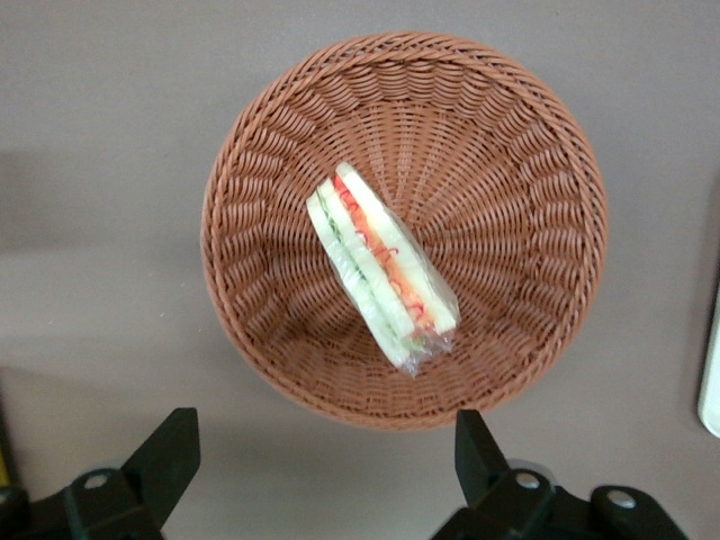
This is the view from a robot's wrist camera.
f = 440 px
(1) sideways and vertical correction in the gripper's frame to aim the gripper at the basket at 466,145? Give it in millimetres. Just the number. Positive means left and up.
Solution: [-92, 122]
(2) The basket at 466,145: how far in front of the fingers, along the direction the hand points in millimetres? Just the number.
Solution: 192
